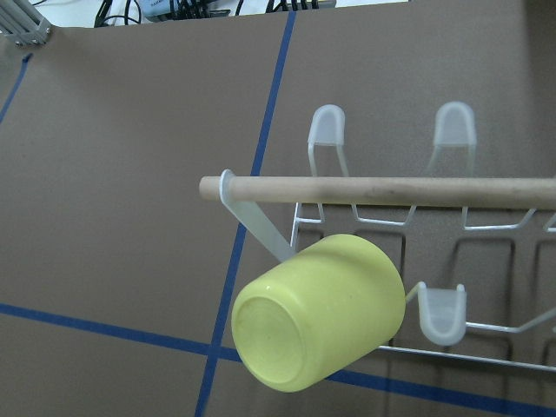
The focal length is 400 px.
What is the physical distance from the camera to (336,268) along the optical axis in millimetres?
213

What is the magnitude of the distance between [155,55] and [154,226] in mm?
243

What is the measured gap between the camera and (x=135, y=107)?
0.500 metres

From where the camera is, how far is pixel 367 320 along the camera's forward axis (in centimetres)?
20.7

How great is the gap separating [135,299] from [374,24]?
39.1 cm

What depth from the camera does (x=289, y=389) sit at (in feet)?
0.633

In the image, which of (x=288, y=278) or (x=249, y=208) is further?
(x=249, y=208)

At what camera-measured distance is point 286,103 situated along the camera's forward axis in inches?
17.38

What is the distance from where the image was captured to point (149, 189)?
445mm

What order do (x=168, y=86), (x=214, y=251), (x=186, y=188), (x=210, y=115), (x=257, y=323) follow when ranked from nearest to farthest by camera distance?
(x=257, y=323) < (x=214, y=251) < (x=186, y=188) < (x=210, y=115) < (x=168, y=86)

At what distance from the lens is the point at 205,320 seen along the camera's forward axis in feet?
1.216

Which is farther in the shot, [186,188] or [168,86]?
[168,86]

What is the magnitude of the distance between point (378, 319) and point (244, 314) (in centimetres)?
7.1

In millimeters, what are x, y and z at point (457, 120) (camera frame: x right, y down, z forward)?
(94, -46, 212)

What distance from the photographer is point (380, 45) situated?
438 mm

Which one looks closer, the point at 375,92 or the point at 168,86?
the point at 375,92

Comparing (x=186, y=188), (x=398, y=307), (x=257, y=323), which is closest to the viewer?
(x=257, y=323)

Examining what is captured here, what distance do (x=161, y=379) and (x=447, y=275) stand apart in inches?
10.43

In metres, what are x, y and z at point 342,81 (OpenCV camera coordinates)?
(0.069, -0.136, 0.433)

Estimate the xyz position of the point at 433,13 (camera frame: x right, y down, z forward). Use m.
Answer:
(0.168, -0.211, 0.435)

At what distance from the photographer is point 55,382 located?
0.386 meters

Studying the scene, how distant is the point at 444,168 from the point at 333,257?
0.653ft

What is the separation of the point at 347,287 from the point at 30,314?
37.5cm
